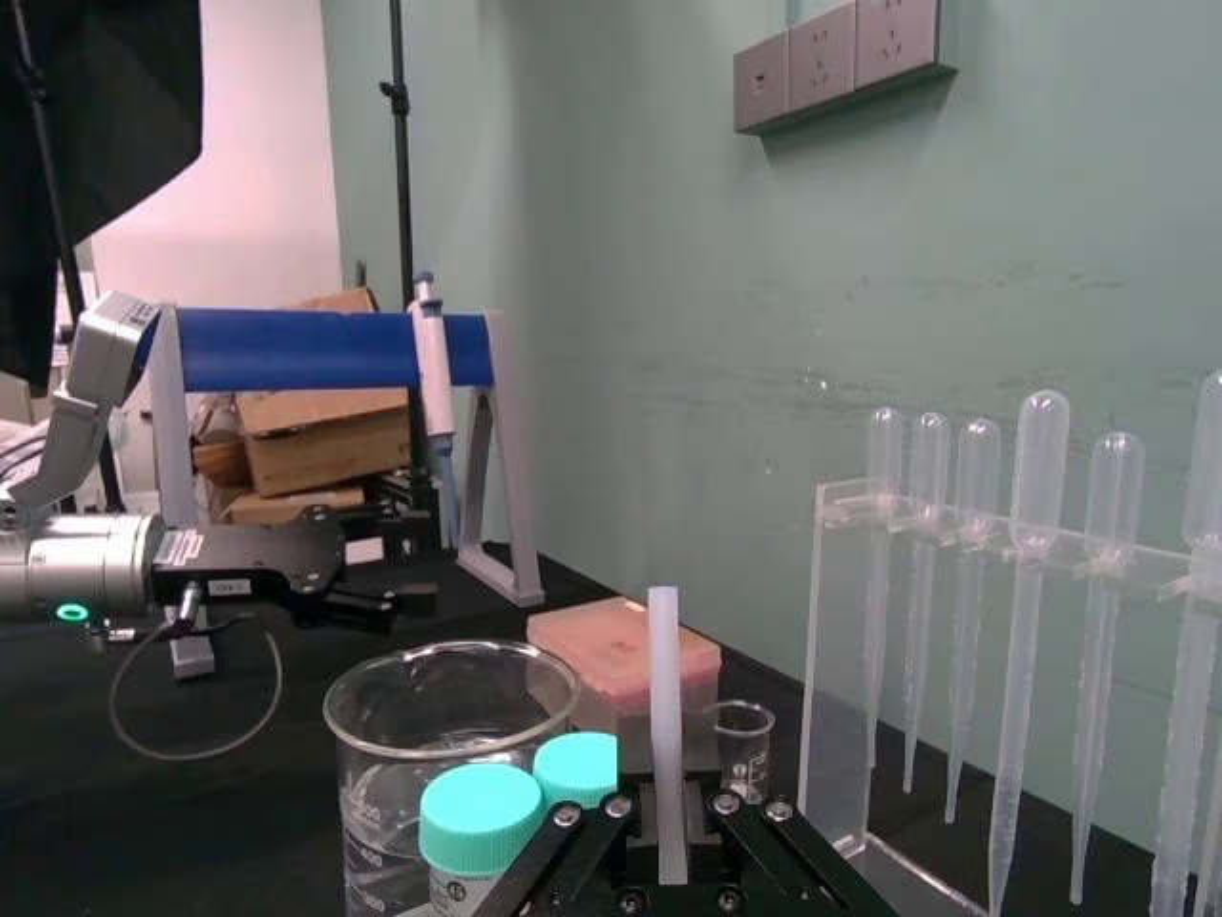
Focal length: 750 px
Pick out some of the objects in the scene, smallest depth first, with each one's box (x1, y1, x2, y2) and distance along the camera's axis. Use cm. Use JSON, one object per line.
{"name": "teal-capped bottle", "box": [420, 762, 546, 917], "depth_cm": 20.0}
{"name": "white micropipette", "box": [1071, 432, 1144, 906], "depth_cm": 22.1}
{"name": "plastic transfer pipette", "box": [989, 392, 1069, 917], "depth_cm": 23.7}
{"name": "white micropipette", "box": [945, 418, 1001, 823], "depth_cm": 26.2}
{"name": "white micropipette", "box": [903, 413, 949, 793], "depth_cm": 28.2}
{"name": "plastic transfer pipette", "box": [865, 407, 903, 768], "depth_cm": 30.1}
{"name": "small glass beaker", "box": [325, 642, 579, 917], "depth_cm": 31.0}
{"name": "clear acrylic pipette rack", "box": [798, 480, 1222, 917], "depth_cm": 34.6}
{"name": "small glass beaker", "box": [705, 699, 775, 804], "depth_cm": 41.9}
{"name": "black softbox light", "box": [0, 0, 202, 388], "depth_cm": 109.8}
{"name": "cardboard box", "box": [227, 487, 365, 525], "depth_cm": 174.3}
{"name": "cardboard box", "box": [237, 288, 411, 497], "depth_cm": 182.5}

